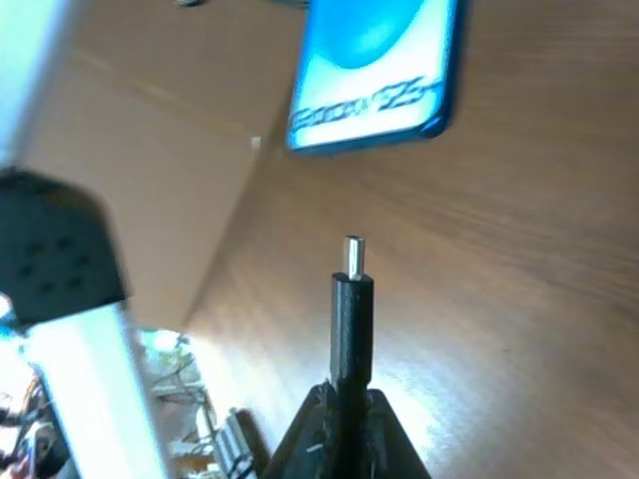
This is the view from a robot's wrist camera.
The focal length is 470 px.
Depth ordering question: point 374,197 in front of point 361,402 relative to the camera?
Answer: No
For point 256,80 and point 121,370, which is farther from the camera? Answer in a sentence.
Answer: Comparing how far point 256,80 and point 121,370 are from the camera, the farther is point 256,80.
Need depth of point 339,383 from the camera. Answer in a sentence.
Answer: Point 339,383 has a depth from the camera of 0.088 m.
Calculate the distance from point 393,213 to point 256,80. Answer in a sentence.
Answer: As the crow flies, point 393,213 to point 256,80 is 0.480 m.
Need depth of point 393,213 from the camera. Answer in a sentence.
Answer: Point 393,213 is at a depth of 0.494 m.
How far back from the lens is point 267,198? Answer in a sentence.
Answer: Point 267,198 sits 0.794 m from the camera.
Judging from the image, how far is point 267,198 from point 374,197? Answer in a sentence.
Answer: The segment joining point 267,198 and point 374,197 has a length of 0.301 m.
